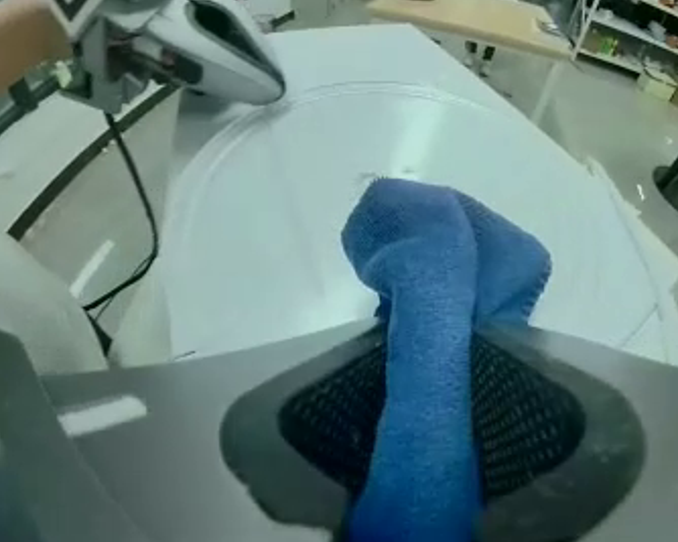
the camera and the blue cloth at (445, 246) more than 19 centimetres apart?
no
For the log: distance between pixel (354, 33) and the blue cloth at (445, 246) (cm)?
35.6
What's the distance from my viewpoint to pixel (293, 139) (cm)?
19.4
